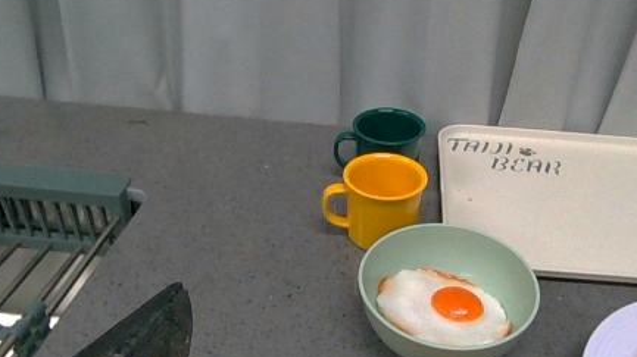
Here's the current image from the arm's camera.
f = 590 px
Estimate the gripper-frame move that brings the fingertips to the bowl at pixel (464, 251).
The fingertips will meet the bowl at pixel (464, 251) after a gripper-frame move of 6.3 cm right, 21.8 cm down and 32.4 cm forward.

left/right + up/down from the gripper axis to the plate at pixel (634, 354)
It's 17.9 cm right and 24.7 cm down in the gripper's frame.

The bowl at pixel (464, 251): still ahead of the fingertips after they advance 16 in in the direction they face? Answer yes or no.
no

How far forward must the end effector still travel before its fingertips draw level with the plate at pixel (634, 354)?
23.4 cm from the fingertips.

